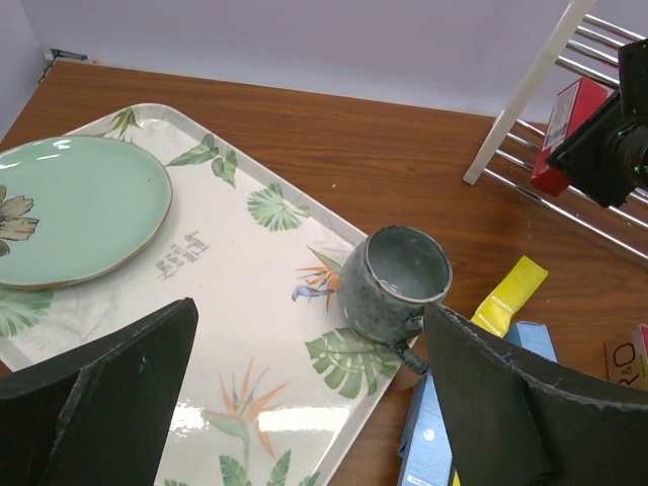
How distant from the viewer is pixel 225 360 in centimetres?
34.2

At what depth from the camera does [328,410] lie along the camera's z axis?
33.4 cm

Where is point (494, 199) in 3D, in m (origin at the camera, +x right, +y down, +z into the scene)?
(0.230, -0.065, 0.550)

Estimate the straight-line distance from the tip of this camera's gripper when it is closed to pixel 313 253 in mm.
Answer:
280

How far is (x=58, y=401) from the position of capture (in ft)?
0.237

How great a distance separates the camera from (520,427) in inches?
2.99

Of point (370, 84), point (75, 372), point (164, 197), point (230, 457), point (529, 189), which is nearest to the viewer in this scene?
point (75, 372)

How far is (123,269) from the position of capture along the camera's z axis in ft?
1.224

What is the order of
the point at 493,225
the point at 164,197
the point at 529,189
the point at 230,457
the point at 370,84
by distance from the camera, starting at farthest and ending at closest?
the point at 370,84
the point at 529,189
the point at 493,225
the point at 164,197
the point at 230,457

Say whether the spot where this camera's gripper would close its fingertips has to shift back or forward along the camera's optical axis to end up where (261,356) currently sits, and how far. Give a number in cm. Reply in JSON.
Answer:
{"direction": "forward", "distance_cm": 20.2}

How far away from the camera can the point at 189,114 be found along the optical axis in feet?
1.761

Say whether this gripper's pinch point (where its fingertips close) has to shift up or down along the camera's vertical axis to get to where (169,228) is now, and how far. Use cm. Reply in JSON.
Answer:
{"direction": "up", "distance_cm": 4.3}

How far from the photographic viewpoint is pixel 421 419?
0.312 m

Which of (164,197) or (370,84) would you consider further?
(370,84)

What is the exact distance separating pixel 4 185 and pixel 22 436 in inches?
17.50

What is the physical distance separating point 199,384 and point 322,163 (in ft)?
1.043

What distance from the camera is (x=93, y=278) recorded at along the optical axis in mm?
362

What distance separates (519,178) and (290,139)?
347 mm

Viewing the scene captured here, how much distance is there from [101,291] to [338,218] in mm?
247

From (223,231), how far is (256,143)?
162 millimetres

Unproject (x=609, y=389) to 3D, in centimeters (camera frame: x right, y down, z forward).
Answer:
(5.1, 2.6, 7.2)

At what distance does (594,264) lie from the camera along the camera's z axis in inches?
20.13

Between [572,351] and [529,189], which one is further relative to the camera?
[529,189]

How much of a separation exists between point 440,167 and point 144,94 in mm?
432

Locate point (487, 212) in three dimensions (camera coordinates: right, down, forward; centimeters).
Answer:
(21.3, -4.6, 53.3)

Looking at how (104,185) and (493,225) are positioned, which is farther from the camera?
(493,225)

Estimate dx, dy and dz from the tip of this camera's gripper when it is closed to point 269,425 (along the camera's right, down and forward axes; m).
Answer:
(-0.041, 0.121, 0.170)
